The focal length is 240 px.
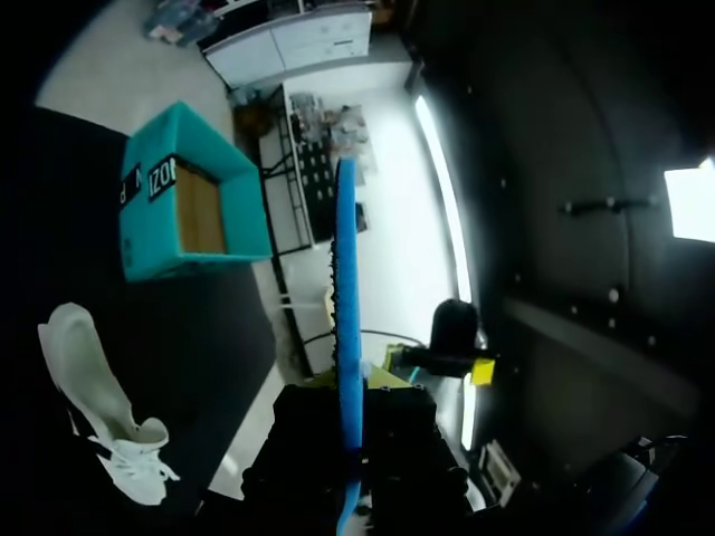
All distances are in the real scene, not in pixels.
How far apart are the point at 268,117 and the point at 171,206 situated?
3250mm

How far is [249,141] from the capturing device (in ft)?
8.786

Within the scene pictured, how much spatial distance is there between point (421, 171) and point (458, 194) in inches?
27.12

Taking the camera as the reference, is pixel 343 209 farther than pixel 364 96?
No

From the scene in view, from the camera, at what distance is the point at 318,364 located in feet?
10.756

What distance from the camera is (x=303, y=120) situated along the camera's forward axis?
2586 millimetres

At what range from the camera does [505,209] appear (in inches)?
101.91

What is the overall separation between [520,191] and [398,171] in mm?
1631

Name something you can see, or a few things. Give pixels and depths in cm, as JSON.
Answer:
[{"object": "insole", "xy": [348, 303], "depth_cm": 6.2}]

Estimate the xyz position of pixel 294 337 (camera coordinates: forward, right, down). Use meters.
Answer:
(3.210, -0.920, 0.900)

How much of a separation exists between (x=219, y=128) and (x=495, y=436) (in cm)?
612.8

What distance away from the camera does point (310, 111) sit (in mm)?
2630

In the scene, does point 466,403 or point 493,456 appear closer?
point 493,456

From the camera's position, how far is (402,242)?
3053 millimetres

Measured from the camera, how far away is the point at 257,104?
231.4 cm

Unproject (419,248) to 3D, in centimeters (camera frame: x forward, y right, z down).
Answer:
(307.8, 81.3, -35.5)

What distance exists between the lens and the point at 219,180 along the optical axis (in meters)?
0.593

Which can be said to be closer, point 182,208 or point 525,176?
point 182,208
